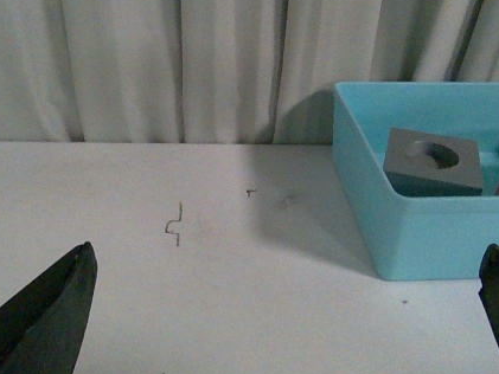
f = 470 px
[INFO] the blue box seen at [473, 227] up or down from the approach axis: down
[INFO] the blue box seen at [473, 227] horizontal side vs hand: right
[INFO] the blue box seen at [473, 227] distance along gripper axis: 23 cm
